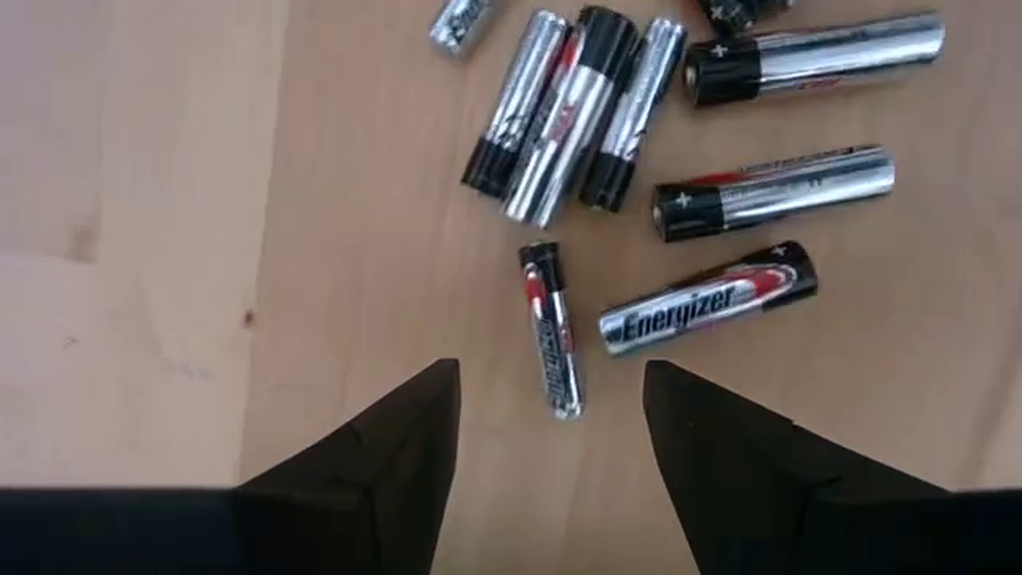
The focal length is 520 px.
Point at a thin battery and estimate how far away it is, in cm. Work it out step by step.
Pixel: (548, 326)
Endpoints: (537, 242), (567, 419)
Apparent size = sqrt((567 - 537)^2 + (419 - 242)^2) = 180 px
True size: about 4.5 cm
Distance = focal length * true size / apparent size = 520 * 4.5 / 180 = 13.0 cm
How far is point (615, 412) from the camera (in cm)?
13.5
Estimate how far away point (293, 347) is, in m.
0.14
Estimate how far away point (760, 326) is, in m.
0.13
